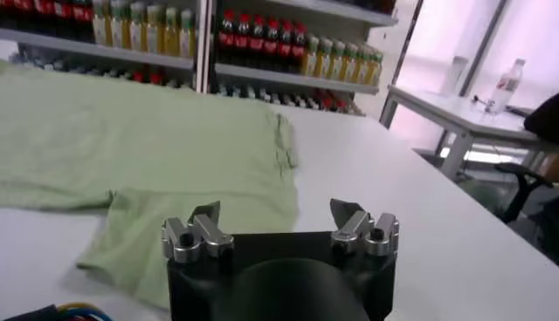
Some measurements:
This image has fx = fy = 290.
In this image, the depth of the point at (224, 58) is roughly 4.6 feet.
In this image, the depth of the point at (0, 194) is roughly 0.9 feet.
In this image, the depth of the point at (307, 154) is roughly 1.7 feet.
